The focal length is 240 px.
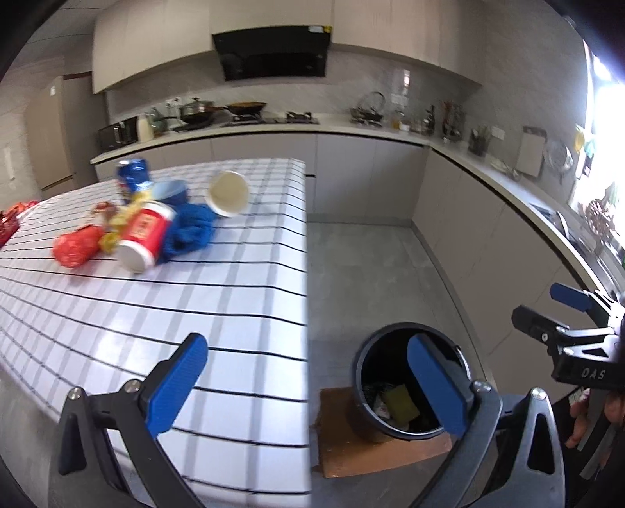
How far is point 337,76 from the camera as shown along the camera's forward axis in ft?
5.140

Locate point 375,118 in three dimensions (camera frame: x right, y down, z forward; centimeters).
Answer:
(58.0, -120.9, 162.1)

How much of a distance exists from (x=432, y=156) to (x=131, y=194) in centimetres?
181.4

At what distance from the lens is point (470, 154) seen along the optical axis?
1396 mm

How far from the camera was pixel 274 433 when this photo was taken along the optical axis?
14.3cm

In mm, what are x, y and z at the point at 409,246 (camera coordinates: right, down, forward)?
(847, -165, 1780)

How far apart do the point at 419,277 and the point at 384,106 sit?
1523 mm

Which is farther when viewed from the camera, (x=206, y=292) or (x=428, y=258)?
(x=428, y=258)

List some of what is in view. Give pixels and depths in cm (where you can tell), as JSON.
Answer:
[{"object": "crumpled blue cloth", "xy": [191, 231], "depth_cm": 27.1}, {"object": "tiled counter", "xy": [219, 297], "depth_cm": 23.7}, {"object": "white paper cup", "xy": [227, 194], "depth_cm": 34.0}, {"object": "red wrapper", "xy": [76, 246]}, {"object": "red cup", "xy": [145, 239], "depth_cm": 23.8}, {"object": "blue can", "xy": [133, 174], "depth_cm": 30.2}]

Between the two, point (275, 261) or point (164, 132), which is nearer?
point (275, 261)

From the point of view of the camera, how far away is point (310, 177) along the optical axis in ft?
5.591

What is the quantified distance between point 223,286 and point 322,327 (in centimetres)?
102.9

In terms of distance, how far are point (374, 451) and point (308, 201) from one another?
171.9cm

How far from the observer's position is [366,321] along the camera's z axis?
4.108 feet

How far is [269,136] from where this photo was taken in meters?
1.478

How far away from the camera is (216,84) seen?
1572 millimetres

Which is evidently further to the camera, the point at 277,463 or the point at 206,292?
the point at 206,292

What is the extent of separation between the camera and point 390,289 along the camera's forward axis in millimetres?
1430
